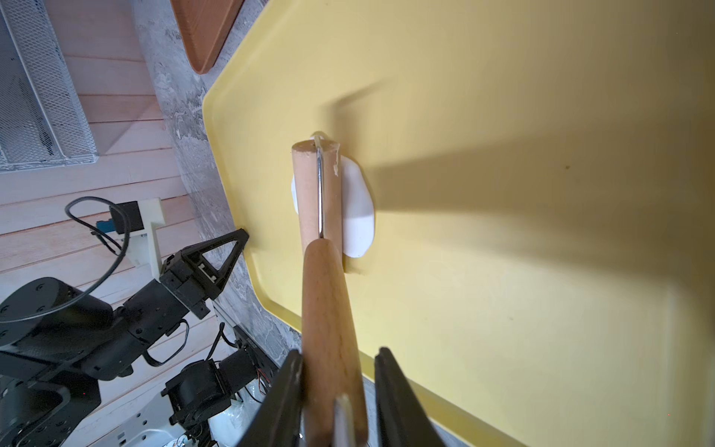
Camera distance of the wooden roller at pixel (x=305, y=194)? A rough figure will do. 0.15 metres
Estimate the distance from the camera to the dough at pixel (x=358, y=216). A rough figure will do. 0.17 metres
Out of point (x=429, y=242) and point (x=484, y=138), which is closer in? point (x=484, y=138)
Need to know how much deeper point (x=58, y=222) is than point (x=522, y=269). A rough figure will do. 0.43 metres
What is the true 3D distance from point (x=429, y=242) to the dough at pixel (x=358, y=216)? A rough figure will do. 0.05 metres
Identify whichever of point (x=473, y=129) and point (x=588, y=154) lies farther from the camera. point (x=473, y=129)
